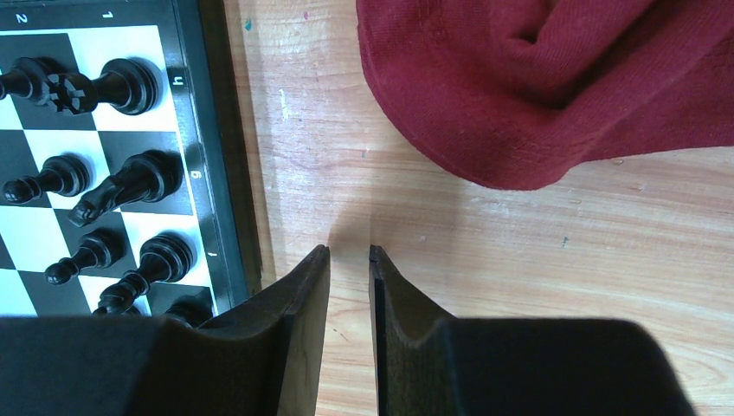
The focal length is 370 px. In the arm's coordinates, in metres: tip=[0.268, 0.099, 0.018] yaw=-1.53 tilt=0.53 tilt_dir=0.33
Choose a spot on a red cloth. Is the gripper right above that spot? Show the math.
Red cloth: at (526, 87)
Going straight down, the gripper lands at: (350, 250)
Error right in the picture ≈ 0.052 m
Error up in the picture ≈ 0.065 m
Picture right, in the arm's axes = (cos(yaw), sin(yaw)) = (cos(-1.53), sin(-1.53)) = (0.041, -0.999)
Picture up, in the arm's axes = (-sin(yaw), cos(yaw)) = (0.999, 0.041)
Move = error right · picture right + error up · picture up = 0.052 · (0.041, -0.999) + 0.065 · (0.999, 0.041) = (0.067, -0.049) m
Goal = tip + move = (0.268, 0.099) + (0.067, -0.049) = (0.335, 0.050) m
Length of the move = √(0.067² + (-0.049)²) = 0.083 m
Lined up (within 0.02 m)? 0.083 ≥ 0.02, so no
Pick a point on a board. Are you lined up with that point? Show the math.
Board: at (80, 34)
Going straight down, the gripper lands at: (350, 250)
Error right in the picture ≈ -0.084 m
Error up in the picture ≈ 0.080 m
Picture right, in the arm's axes = (cos(yaw), sin(yaw)) = (cos(-1.53), sin(-1.53)) = (0.041, -0.999)
Picture up, in the arm's axes = (-sin(yaw), cos(yaw)) = (0.999, 0.041)
Move = error right · picture right + error up · picture up = -0.084 · (0.041, -0.999) + 0.080 · (0.999, 0.041) = (0.076, 0.087) m
Goal = tip + move = (0.268, 0.099) + (0.076, 0.087) = (0.344, 0.186) m
Length of the move = √(0.076² + 0.087²) = 0.116 m
Lined up (within 0.02 m)? 0.116 ≥ 0.02, so no
